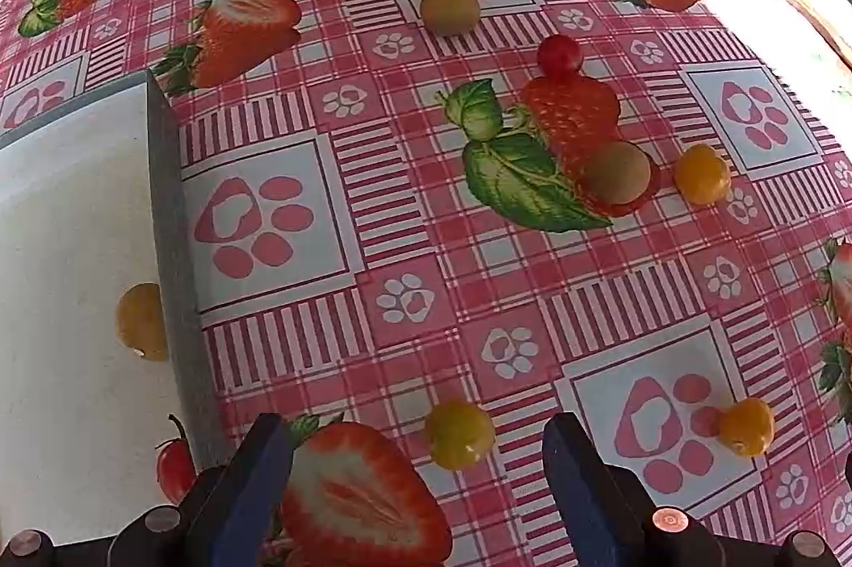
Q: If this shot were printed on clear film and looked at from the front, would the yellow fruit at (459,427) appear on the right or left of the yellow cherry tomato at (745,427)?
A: left
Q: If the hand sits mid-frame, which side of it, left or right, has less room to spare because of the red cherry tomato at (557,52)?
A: right
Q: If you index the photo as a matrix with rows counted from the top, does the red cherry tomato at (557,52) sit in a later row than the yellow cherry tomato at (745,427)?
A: no
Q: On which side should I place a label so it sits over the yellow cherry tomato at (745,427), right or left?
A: right
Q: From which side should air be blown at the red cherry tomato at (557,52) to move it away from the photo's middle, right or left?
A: left
